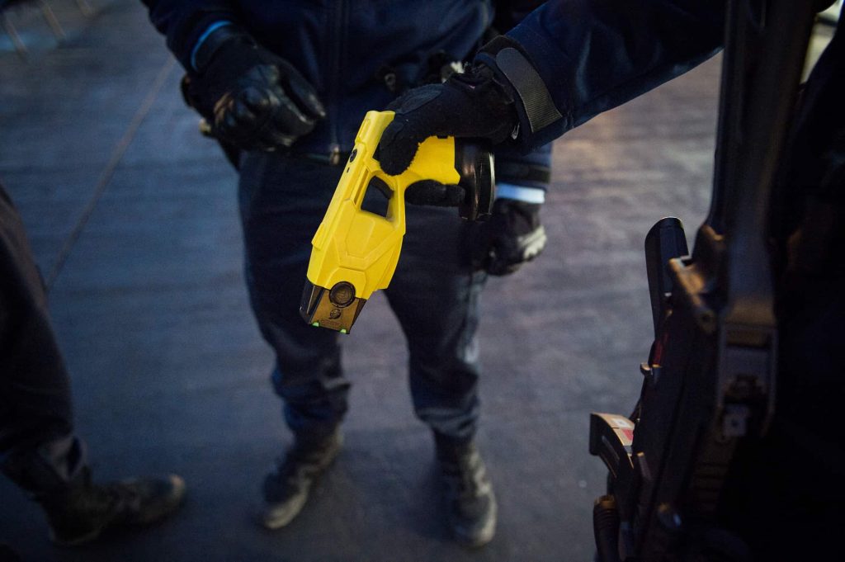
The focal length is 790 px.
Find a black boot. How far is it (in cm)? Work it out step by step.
Pixel: (108, 505)
Edge pixels: (47, 517), (184, 492)
Apparent span = √((184 − 47)² + (517 − 492)²) = 139 px
Physical span ≈ 28.2 cm
Distance from the camera = focal length × physical span / apparent span = 790 × 28.2 / 139 = 160.3 cm
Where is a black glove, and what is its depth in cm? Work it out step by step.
Pixel: (251, 93)
Edge pixels: (197, 53), (307, 134)
Apparent span = √((307 − 197)² + (134 − 53)²) = 137 px
Physical span ≈ 21.1 cm
Distance from the camera = focal length × physical span / apparent span = 790 × 21.1 / 137 = 121.7 cm
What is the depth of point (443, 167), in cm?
97.9
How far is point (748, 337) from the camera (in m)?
0.763
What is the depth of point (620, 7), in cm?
94.5
